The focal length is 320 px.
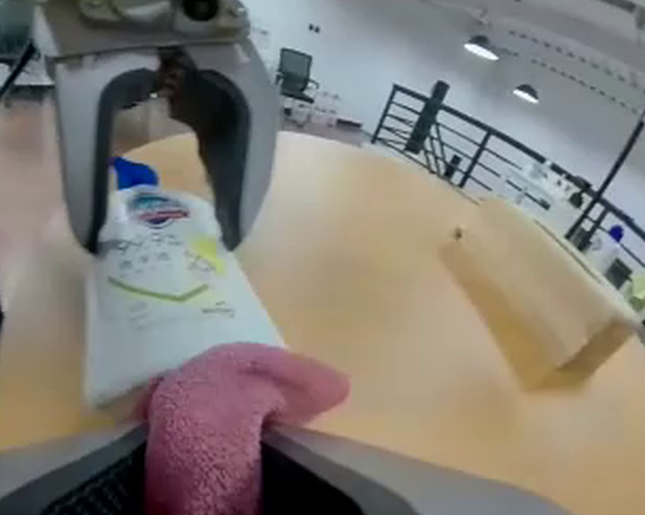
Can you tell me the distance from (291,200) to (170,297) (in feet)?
1.02

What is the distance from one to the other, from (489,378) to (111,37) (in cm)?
36.2

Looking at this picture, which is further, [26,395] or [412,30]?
[412,30]

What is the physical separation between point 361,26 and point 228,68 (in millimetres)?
4946

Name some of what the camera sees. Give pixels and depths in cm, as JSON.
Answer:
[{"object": "cloth", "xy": [204, 494], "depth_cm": 6.7}, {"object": "pouch", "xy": [153, 293], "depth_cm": 12.7}]

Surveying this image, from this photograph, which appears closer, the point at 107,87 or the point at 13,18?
the point at 107,87

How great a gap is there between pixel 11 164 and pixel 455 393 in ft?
7.77

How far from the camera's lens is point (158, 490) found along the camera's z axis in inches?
2.65

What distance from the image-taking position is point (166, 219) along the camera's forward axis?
0.531 ft

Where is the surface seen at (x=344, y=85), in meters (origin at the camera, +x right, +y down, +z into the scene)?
(0.412, -2.387, 4.371)

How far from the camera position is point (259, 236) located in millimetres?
327

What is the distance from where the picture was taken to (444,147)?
12.576ft

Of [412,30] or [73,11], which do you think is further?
[412,30]

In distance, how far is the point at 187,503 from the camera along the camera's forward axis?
2.56 inches

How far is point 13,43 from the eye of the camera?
5.565 ft

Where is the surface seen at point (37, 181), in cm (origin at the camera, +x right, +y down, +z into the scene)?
(-157.3, -46.5, 131.9)

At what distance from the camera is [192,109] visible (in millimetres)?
154

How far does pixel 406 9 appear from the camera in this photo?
4.12m
